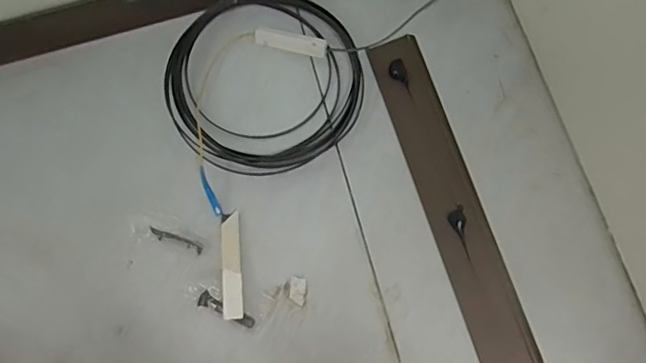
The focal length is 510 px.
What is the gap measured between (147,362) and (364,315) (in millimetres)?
225

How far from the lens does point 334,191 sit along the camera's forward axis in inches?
21.67

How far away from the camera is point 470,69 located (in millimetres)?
592

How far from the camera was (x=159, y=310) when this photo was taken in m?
0.521

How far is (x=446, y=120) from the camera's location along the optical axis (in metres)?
0.571

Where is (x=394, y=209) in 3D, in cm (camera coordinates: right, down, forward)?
(7.6, 3.0, 54.5)

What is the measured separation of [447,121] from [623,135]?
0.599 ft

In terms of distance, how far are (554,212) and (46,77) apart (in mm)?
609

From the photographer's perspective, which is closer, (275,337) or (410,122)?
(275,337)

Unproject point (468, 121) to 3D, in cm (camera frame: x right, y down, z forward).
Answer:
(16.4, -6.7, 57.9)

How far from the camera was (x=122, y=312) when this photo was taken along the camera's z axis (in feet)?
1.717

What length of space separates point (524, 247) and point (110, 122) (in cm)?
50.0

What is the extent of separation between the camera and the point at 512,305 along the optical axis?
1.663 feet

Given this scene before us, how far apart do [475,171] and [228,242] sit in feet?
0.921

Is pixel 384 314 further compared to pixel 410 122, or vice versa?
pixel 410 122

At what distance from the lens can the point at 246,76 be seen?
59.5 centimetres

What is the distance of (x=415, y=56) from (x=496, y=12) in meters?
0.112

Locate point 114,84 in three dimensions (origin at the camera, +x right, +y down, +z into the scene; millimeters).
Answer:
(-253, -117, 628)

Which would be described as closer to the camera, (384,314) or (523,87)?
(384,314)

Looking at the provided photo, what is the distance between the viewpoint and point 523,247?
1.768 ft

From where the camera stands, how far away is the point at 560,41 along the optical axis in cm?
58.5
